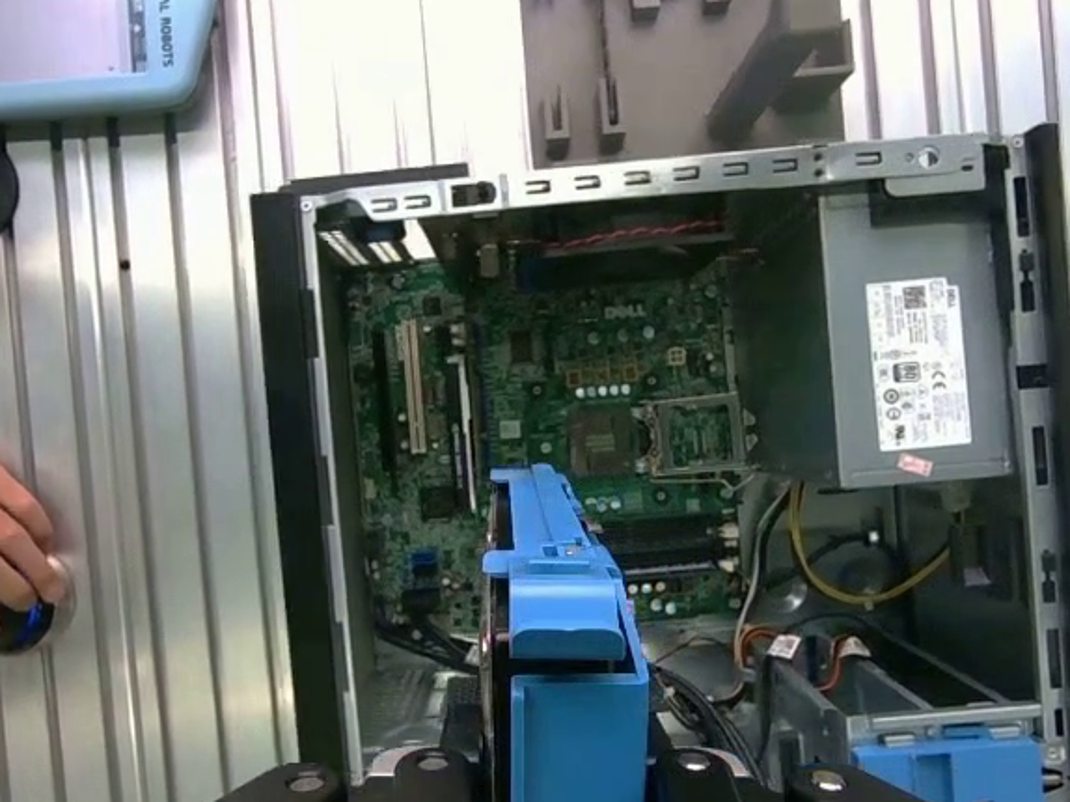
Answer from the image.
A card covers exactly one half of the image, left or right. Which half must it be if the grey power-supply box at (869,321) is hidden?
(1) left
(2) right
2
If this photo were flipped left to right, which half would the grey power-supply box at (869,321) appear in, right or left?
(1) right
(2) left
2
